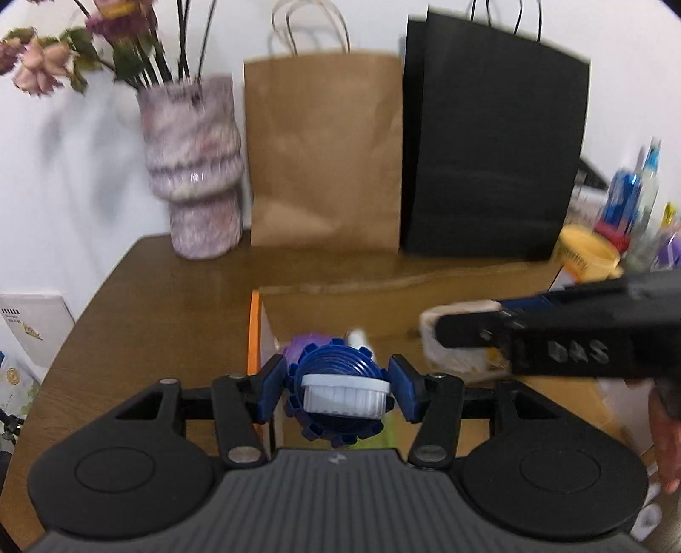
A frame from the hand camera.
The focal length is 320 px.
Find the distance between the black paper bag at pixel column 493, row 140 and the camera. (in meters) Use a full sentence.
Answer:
In camera coordinates, the black paper bag at pixel column 493, row 140 has a depth of 0.330 meters.
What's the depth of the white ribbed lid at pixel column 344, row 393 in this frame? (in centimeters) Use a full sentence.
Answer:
Relative to the camera, the white ribbed lid at pixel column 344, row 393 sits at a depth of 12.1 centimeters.
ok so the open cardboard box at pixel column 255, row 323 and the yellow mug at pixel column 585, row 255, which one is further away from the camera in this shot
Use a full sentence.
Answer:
Seen from the camera, of the open cardboard box at pixel column 255, row 323 and the yellow mug at pixel column 585, row 255 the further one is the yellow mug.
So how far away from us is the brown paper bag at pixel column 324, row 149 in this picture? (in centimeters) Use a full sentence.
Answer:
Measured from the camera, the brown paper bag at pixel column 324, row 149 is 37.4 centimeters away.
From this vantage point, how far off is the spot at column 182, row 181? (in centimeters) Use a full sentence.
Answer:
In this image, the depth of the spot at column 182, row 181 is roughly 32.8 centimeters.
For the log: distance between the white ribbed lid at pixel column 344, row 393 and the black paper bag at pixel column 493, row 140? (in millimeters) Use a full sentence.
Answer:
The Euclidean distance from the white ribbed lid at pixel column 344, row 393 to the black paper bag at pixel column 493, row 140 measures 357 millimeters.
